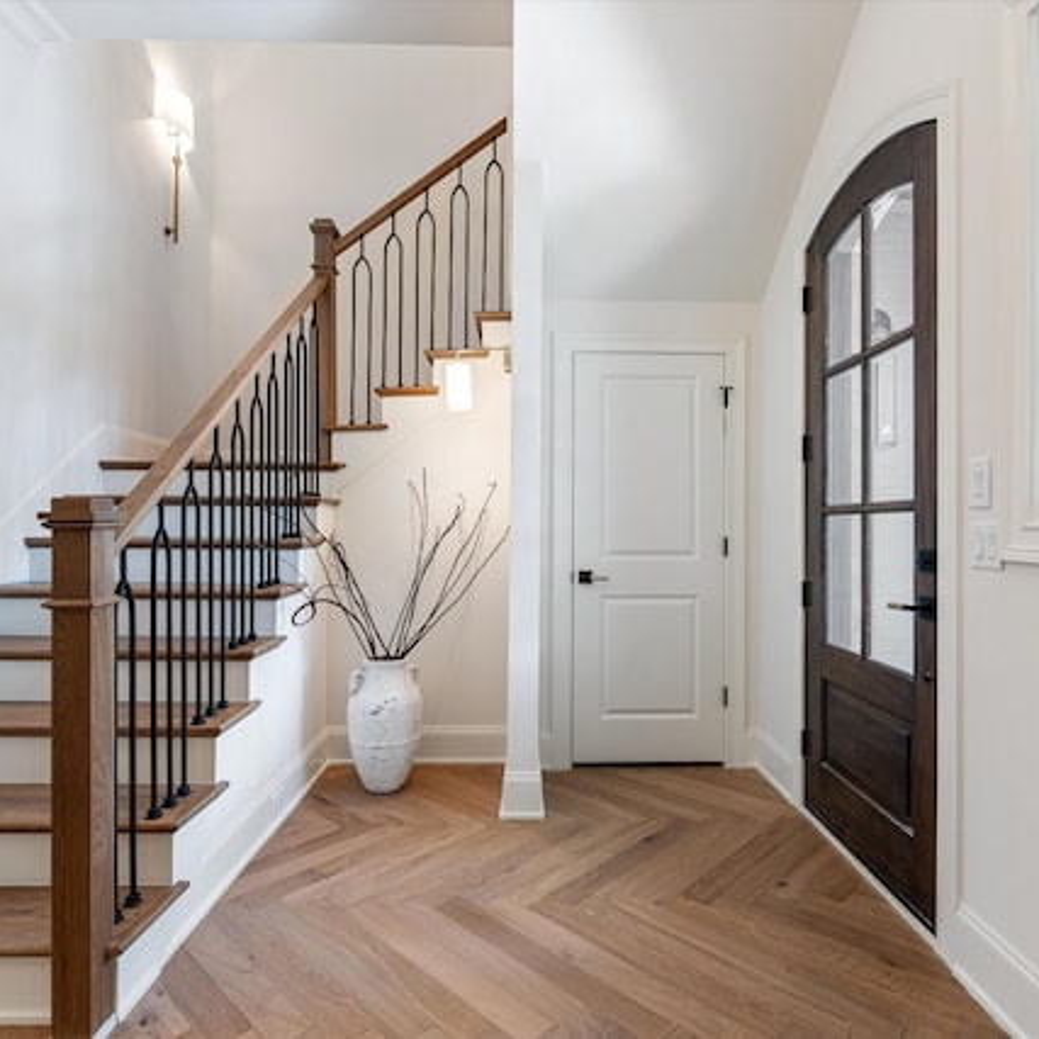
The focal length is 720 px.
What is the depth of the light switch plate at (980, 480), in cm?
175.8
